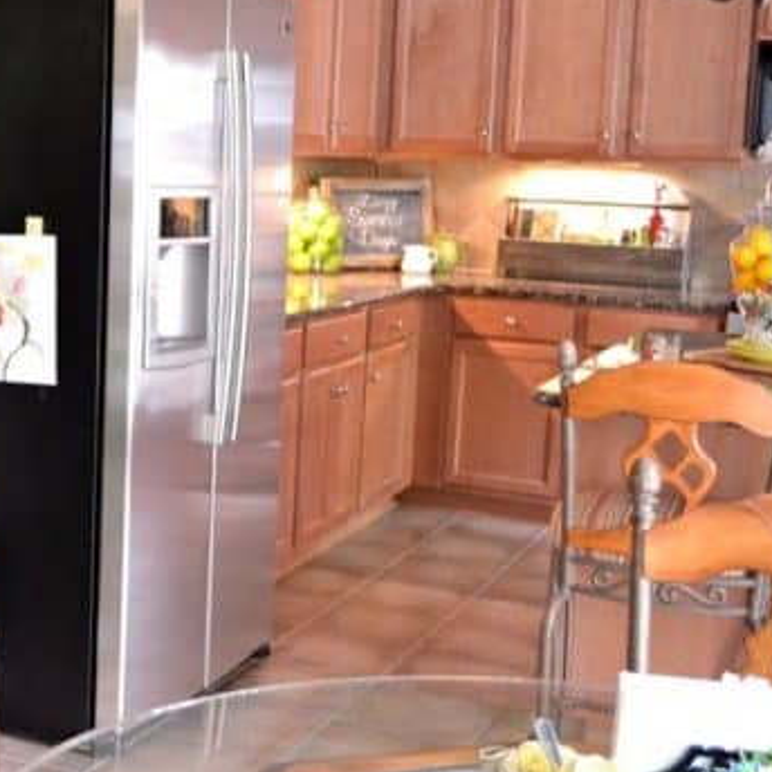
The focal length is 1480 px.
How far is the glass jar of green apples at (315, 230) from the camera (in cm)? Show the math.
Edges: (314, 187), (314, 273)
True size ≈ 34.5 cm
Size in pixels = 273 - 187 = 86 px
Depth = focal length × true size / size in pixels = 1480 × 34.5 / 86 = 593.7 cm
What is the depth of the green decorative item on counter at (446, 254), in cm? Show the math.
Edges: (444, 232), (444, 275)
True size ≈ 18.5 cm
Size in pixels = 275 - 232 = 43 px
Depth = focal length × true size / size in pixels = 1480 × 18.5 / 43 = 636.7 cm
